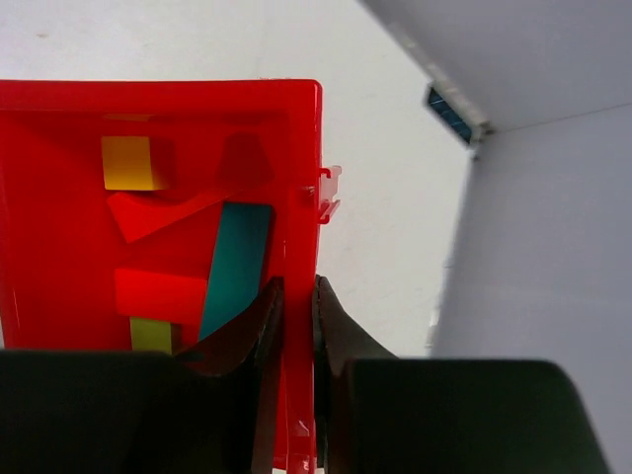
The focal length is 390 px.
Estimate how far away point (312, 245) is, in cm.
12.4
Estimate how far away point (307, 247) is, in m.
0.124
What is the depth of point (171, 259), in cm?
19.0
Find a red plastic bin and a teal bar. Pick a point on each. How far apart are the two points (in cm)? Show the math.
Red plastic bin: at (64, 246), depth ≈ 16.3 cm
Teal bar: at (244, 222), depth ≈ 17.3 cm
Gap in the image plane ≈ 7.6 cm
Depth gap = 17.3 - 16.3 = 1.0 cm
Straight-line distance = sqrt(gap in the image plane^2 + depth gap^2) = sqrt(7.6^2 + 1.0^2) = 7.7 cm
